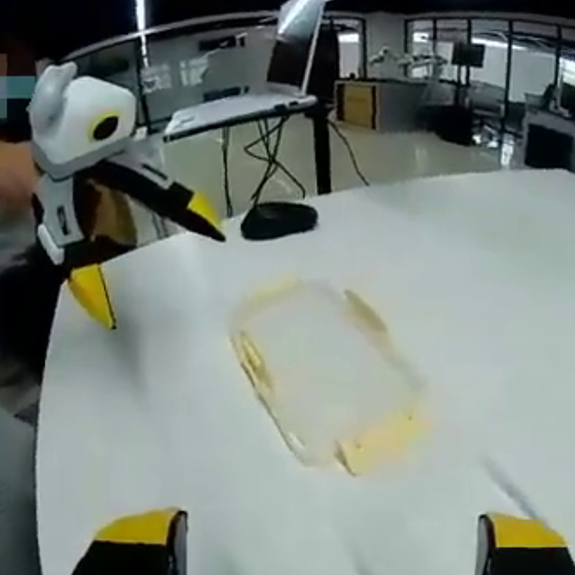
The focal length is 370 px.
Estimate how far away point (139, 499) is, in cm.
20.3
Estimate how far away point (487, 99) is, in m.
3.611
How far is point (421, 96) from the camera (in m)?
3.682
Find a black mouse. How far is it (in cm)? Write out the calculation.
Position in the image: (271, 220)
Edges: (242, 223), (316, 216)
Size in the image = sqrt((316 - 242)**2 + (223 - 216)**2) = 74 px
Physical size ~ 9.6 cm
Distance from the camera = focal length * physical size / size in the image = 370 * 9.6 / 74 = 48.0 cm
